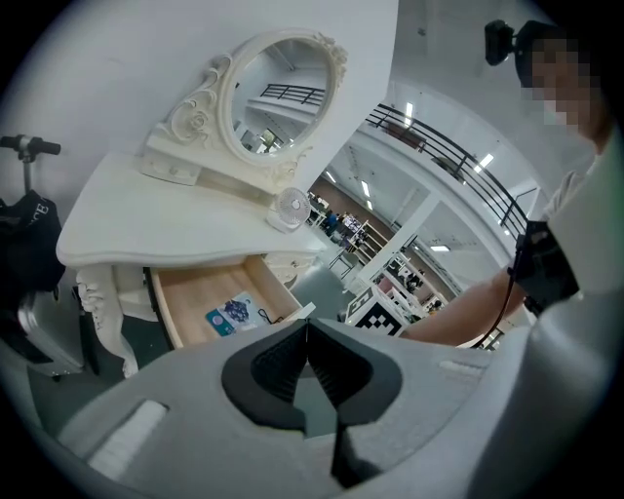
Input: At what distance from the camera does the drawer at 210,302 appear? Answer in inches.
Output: 12.2 inches.
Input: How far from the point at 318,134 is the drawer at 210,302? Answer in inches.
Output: Straight line: 36.0 inches.
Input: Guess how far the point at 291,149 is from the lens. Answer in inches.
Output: Roughly 26.8 inches from the viewpoint.
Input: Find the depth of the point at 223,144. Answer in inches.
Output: It's roughly 17.5 inches from the lens.
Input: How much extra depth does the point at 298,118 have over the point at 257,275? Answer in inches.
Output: 92.5 inches.
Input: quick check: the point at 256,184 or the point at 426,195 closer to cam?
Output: The point at 256,184 is the nearer one.
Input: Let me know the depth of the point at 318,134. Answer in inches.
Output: Estimated at 27.8 inches.
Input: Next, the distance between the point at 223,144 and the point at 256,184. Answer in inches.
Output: That's roughly 8.3 inches.
